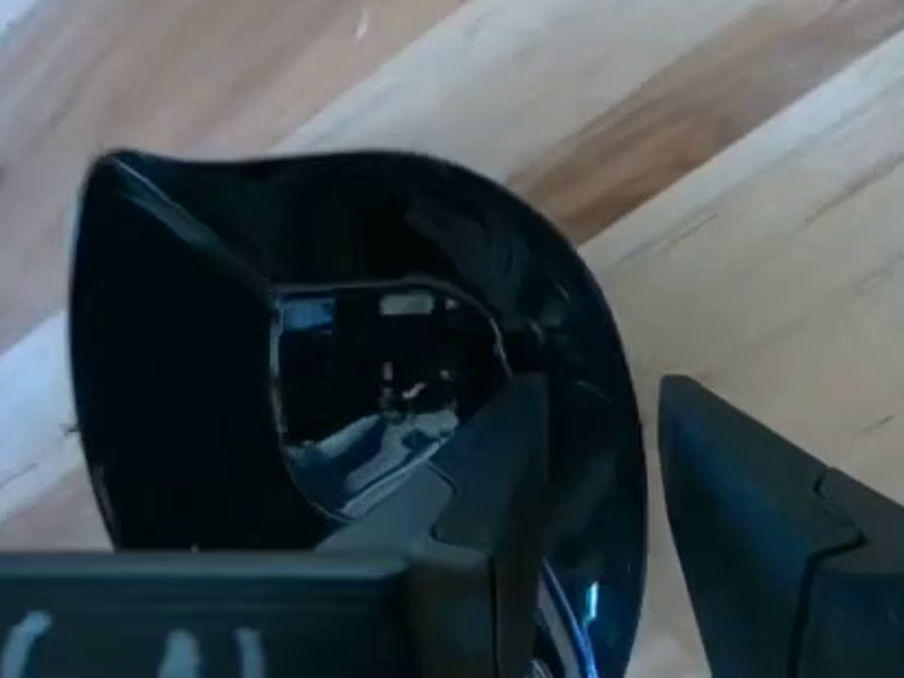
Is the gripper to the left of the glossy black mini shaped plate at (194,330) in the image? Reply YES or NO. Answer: NO
